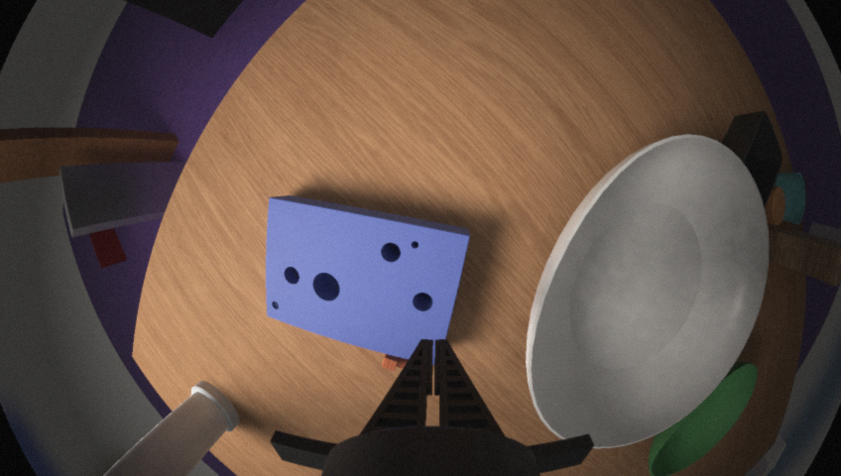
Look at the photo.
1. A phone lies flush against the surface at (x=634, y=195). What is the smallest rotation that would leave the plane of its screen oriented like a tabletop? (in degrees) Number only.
32
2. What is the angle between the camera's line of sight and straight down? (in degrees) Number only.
13
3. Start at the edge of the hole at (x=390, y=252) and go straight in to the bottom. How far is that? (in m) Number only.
0.023
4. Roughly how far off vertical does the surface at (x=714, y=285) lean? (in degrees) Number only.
55
